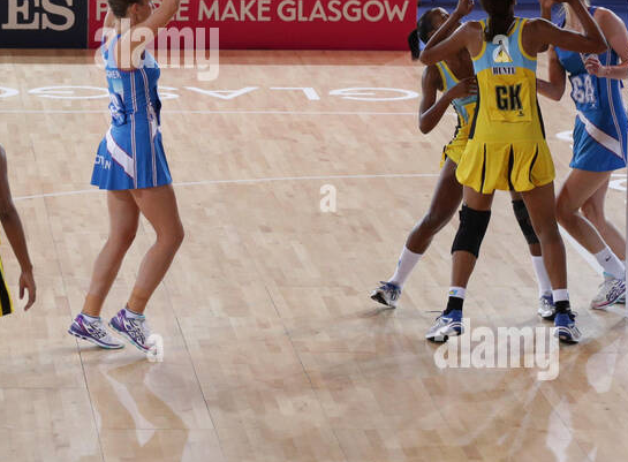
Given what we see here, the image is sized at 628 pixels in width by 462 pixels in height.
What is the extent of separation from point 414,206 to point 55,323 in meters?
3.22

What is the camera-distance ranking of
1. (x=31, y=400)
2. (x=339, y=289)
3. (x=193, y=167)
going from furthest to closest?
(x=193, y=167) → (x=339, y=289) → (x=31, y=400)

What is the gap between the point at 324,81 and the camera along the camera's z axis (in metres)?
16.3

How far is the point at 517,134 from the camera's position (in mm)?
9319

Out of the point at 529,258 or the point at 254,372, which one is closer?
the point at 254,372

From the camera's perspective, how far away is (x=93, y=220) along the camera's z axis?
1175cm

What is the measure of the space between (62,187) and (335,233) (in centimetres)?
196

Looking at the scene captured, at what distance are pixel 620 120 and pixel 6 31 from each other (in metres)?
8.47

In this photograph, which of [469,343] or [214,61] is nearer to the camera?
[469,343]

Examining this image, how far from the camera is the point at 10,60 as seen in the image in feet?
54.8

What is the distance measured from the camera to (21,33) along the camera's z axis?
56.3 ft

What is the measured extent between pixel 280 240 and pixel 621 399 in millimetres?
3111

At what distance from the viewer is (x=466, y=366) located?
9.33m

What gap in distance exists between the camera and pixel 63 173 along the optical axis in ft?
42.1

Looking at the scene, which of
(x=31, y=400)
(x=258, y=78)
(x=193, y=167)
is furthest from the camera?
(x=258, y=78)

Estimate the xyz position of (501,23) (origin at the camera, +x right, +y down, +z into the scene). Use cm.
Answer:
(90, -99, 925)

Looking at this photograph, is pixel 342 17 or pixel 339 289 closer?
pixel 339 289

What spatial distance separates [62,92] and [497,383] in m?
7.11

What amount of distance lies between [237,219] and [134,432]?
3718mm

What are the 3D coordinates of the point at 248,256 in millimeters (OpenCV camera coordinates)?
(-380, 147, 11165)

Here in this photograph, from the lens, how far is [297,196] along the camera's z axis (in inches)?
493

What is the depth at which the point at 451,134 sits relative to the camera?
1428 centimetres

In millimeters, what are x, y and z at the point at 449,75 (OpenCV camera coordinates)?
(685, -786, 9753)
